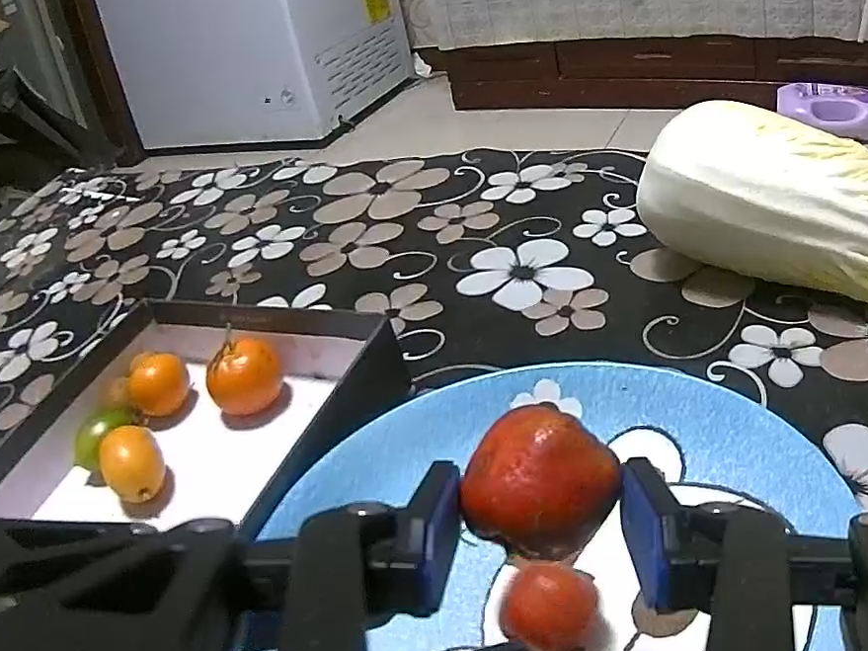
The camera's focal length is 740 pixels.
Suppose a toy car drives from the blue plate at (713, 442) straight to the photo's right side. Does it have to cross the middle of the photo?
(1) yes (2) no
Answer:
2
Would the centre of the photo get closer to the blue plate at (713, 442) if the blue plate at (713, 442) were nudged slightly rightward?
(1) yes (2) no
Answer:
2
